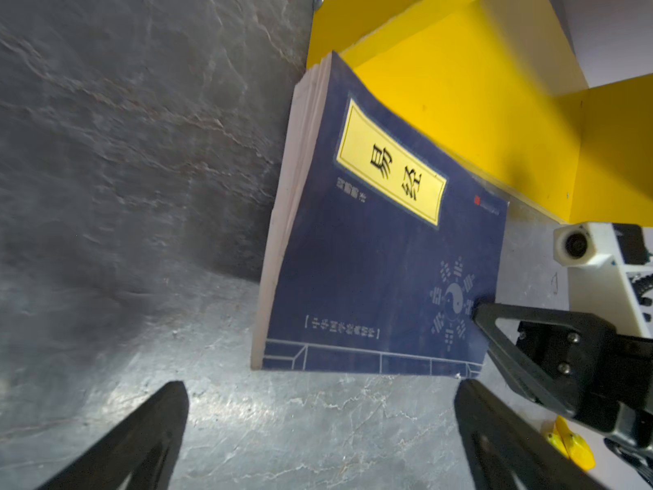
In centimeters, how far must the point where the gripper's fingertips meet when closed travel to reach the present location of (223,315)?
6.3

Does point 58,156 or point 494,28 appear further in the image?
point 494,28

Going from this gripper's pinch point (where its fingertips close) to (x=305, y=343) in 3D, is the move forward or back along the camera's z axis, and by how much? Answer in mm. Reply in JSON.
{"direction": "forward", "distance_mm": 23}

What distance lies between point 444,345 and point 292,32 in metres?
0.197

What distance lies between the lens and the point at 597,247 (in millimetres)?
215

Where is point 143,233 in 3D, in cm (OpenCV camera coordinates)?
(-7.4, -0.4, 10.9)

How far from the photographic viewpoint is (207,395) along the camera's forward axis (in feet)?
0.436

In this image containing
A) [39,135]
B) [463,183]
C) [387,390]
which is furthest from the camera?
[387,390]

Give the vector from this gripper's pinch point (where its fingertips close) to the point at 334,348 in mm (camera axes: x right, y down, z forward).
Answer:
(8, -5, 33)

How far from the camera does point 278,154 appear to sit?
0.143 m

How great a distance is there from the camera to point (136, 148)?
4.10 inches

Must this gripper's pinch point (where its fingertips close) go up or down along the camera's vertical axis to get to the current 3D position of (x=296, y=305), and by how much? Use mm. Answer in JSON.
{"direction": "up", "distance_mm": 26}

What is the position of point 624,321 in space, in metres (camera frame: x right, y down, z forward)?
(0.210, 0.050, 0.203)

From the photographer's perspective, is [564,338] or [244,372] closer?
[244,372]

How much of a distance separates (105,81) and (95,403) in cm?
11.5

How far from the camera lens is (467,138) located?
237 millimetres

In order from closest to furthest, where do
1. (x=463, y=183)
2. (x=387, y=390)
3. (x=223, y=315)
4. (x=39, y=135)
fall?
1. (x=39, y=135)
2. (x=223, y=315)
3. (x=463, y=183)
4. (x=387, y=390)

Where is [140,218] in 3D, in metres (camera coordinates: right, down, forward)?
(-0.075, -0.010, 0.107)

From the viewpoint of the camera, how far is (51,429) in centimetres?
9.8

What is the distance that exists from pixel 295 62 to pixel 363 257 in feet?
0.335

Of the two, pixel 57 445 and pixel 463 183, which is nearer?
pixel 57 445

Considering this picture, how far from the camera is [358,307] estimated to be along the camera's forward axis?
13.8cm

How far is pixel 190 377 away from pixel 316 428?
0.312 ft

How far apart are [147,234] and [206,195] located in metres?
0.028

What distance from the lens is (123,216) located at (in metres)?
0.104

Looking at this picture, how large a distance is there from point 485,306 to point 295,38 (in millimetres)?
205

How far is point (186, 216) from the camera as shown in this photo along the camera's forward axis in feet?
0.387
